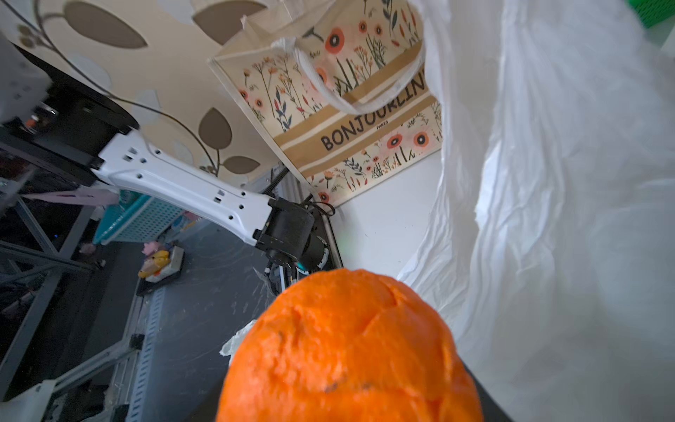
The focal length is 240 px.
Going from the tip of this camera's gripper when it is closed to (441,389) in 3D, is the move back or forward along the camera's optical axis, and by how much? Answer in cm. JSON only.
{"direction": "back", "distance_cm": 4.2}

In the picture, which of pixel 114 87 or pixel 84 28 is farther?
pixel 114 87

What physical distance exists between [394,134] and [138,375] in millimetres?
705

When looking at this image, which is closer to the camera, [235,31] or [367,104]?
[367,104]

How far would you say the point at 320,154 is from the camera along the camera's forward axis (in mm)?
418

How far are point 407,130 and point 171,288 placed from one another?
0.659 m

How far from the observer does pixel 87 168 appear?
26.8cm

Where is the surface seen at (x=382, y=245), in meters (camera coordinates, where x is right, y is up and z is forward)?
(0.063, -0.067, 0.412)

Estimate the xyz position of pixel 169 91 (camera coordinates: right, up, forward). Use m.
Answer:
(-0.357, 0.214, 0.476)

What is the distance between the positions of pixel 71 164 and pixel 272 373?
14.29 inches

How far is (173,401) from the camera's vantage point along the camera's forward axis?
1.436 ft

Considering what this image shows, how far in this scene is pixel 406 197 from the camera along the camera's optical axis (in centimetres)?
43.9

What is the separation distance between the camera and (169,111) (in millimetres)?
501

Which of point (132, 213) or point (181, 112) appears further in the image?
point (132, 213)

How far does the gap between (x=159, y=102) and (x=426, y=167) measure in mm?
553

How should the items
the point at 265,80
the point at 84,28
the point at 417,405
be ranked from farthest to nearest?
the point at 84,28, the point at 265,80, the point at 417,405

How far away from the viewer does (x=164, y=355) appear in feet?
1.631

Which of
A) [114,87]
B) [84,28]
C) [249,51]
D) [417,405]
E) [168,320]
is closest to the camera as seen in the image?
[417,405]

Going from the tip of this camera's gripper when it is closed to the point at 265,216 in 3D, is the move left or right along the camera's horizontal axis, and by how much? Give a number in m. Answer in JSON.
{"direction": "left", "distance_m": 0.111}

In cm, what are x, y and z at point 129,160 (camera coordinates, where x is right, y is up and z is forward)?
(-26.1, 5.0, 28.4)

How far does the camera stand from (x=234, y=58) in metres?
0.299

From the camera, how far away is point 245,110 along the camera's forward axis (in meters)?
0.347

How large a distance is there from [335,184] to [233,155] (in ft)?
1.020

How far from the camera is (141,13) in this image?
39.1cm

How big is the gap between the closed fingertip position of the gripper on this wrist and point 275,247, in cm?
24.9

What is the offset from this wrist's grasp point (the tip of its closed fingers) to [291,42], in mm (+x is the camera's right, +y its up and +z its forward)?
(-64, 231, 187)

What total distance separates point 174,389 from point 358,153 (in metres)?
0.543
